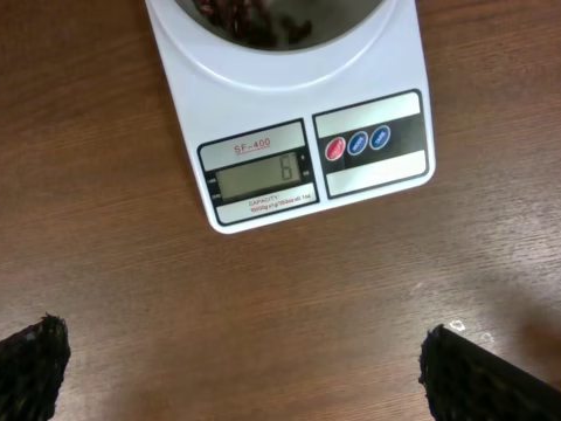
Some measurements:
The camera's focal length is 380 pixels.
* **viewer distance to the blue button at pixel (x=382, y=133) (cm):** 23.8
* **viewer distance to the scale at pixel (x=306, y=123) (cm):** 23.4
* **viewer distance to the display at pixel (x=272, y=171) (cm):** 24.2
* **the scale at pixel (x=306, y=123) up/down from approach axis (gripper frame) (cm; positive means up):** 1.8
